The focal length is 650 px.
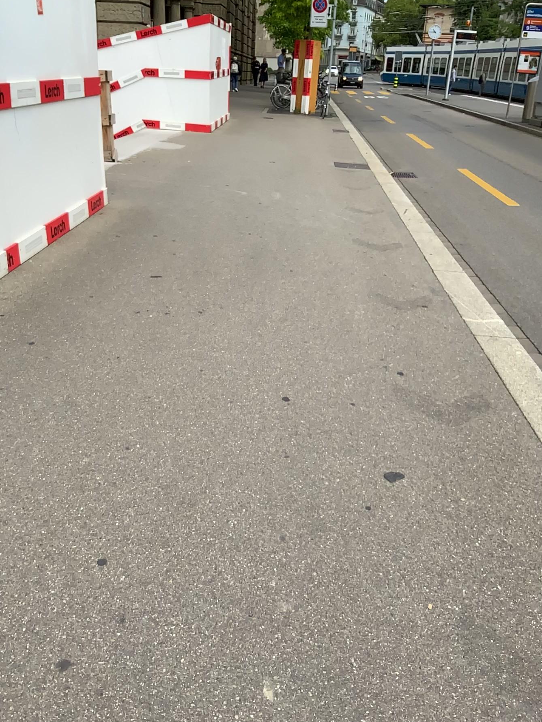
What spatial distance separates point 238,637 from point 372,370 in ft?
5.84

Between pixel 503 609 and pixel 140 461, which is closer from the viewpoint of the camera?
pixel 503 609

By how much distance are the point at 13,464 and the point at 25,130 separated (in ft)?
9.17

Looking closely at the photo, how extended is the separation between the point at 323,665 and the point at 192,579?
1.45 feet

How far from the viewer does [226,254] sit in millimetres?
4754

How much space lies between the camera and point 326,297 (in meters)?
4.10

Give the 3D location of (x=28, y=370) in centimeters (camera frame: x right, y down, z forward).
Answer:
(-110, 4, 293)

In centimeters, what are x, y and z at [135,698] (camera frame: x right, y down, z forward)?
(-31, 78, 149)

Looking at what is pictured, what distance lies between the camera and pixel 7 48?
13.1 ft

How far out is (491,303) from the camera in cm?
431

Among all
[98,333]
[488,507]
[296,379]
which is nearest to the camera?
[488,507]

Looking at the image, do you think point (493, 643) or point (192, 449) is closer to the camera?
point (493, 643)

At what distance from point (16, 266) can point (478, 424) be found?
302 centimetres

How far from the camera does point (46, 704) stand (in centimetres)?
146

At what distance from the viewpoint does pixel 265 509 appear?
2.17 meters

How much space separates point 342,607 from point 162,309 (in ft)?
7.62

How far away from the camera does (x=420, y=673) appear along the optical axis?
1622 millimetres

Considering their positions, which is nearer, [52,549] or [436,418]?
[52,549]

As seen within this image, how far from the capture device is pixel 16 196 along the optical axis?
417 cm

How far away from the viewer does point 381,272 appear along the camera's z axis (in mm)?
4629

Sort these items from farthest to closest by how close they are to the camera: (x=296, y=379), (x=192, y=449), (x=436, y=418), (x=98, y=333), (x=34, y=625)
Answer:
(x=98, y=333) > (x=296, y=379) > (x=436, y=418) > (x=192, y=449) > (x=34, y=625)

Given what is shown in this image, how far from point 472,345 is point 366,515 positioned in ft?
5.72

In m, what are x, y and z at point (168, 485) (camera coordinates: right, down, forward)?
(-0.35, 0.43, 2.24)
